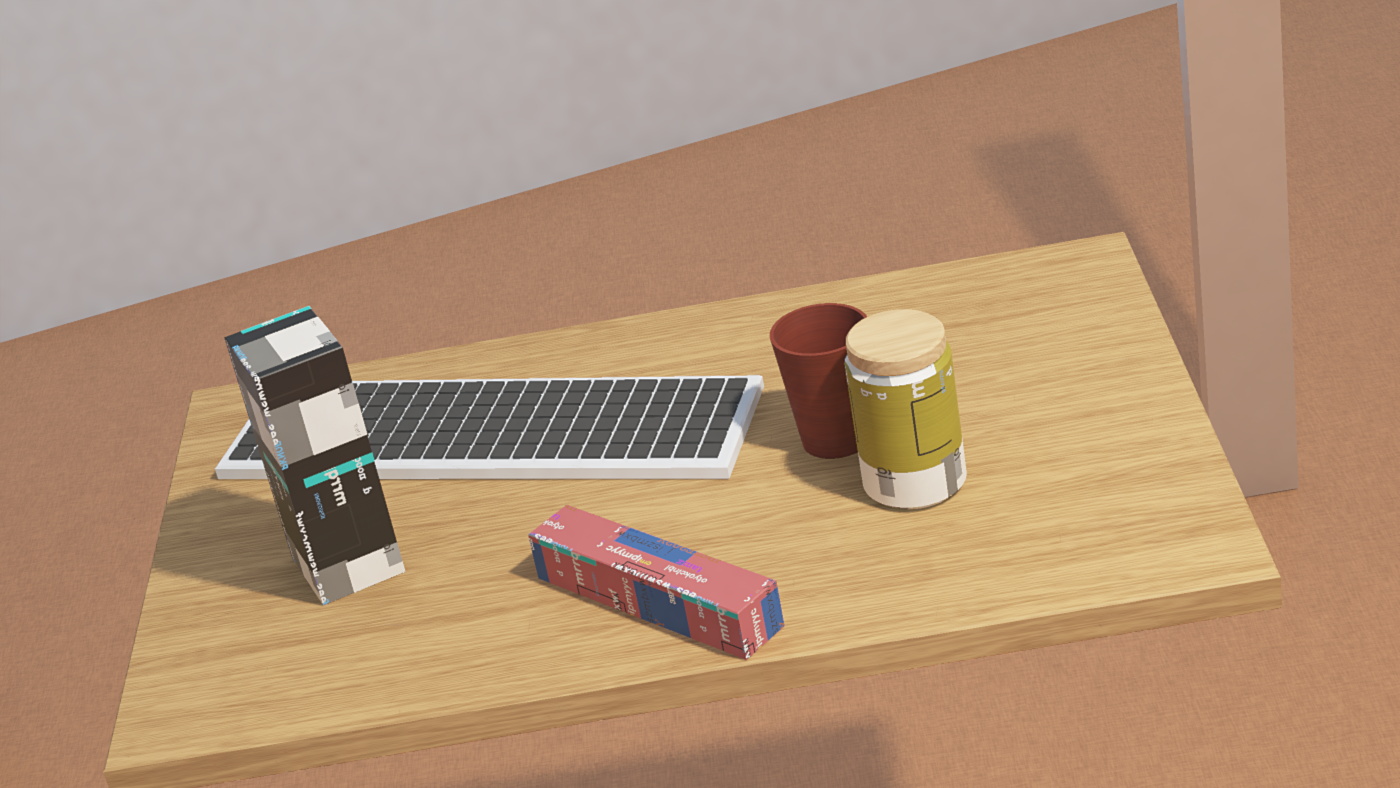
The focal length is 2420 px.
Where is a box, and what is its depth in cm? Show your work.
Position in the image: (316, 453)
Endpoints: (275, 318), (359, 590)
Span in pixels = sqrt((359 - 275)^2 + (590 - 318)^2) = 285 px
True span ≈ 21.5 cm
Depth = focal length * true span / span in pixels = 2420 * 21.5 / 285 = 182.6 cm
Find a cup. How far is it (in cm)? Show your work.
Position in the image: (818, 375)
Endpoints: (809, 453), (819, 304)
Span in pixels = sqrt((819 - 809)^2 + (453 - 304)^2) = 149 px
True span ≈ 11.5 cm
Depth = focal length * true span / span in pixels = 2420 * 11.5 / 149 = 186.8 cm
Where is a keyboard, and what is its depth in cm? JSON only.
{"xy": [544, 428], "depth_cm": 193.4}
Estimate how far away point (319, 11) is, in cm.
422.2
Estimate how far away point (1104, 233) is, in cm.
401.7
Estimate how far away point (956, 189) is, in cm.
423.3
